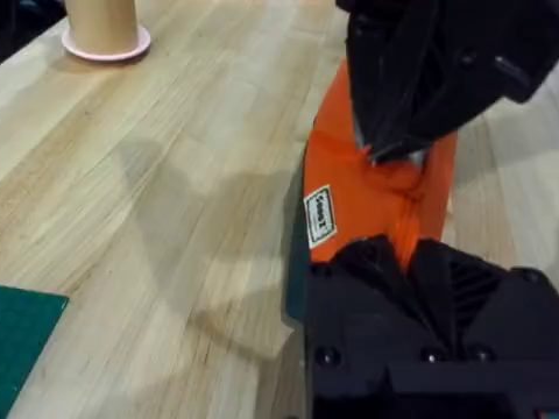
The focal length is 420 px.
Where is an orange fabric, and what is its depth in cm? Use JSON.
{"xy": [327, 157], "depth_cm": 23.1}
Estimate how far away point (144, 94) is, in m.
0.37
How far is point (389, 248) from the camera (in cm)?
18.0
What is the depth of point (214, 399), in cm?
21.4
